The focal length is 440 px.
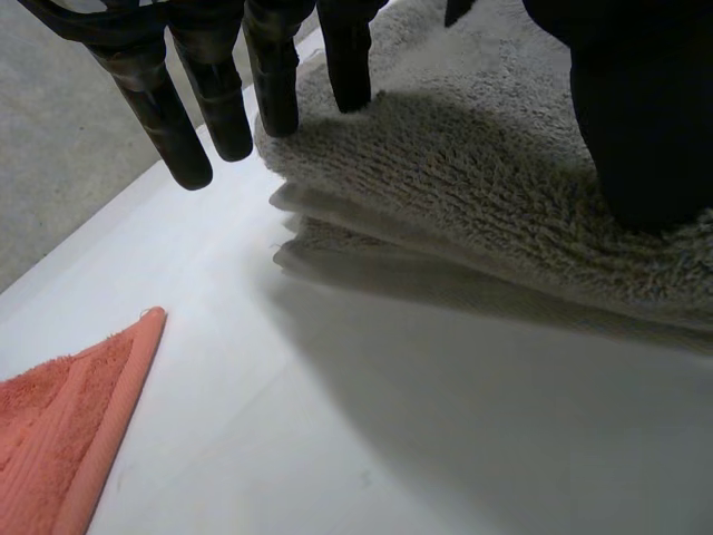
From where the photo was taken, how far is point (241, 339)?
0.633 feet

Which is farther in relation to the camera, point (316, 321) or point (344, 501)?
point (316, 321)

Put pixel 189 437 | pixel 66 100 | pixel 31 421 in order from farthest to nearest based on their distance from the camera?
pixel 66 100 > pixel 31 421 > pixel 189 437

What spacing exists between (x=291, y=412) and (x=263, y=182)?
0.200 meters

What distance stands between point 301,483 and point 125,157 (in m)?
0.589

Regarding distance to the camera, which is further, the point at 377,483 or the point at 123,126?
the point at 123,126

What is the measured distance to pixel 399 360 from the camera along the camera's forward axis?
0.144 m

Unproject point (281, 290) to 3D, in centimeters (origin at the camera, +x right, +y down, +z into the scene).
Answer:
(-3.5, 0.9, 20.3)

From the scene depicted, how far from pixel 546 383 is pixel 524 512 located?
3.4 cm

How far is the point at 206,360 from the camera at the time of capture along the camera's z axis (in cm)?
19.5

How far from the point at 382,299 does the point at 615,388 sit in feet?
0.269

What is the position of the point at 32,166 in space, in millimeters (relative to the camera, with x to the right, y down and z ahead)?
(-404, -130, 539)

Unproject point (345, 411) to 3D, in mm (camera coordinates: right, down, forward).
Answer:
(-4, 45, 140)

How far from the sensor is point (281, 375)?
0.165 meters

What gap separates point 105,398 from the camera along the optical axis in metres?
0.207

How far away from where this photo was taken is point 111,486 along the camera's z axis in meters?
0.169

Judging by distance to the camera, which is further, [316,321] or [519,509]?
[316,321]

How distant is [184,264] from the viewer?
0.920 feet

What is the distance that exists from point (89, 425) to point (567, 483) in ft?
0.651

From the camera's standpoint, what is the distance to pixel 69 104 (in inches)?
21.22

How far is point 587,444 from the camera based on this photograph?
0.347 ft

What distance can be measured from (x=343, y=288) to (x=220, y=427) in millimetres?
71

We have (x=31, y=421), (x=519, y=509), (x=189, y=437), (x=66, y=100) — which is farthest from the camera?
(x=66, y=100)
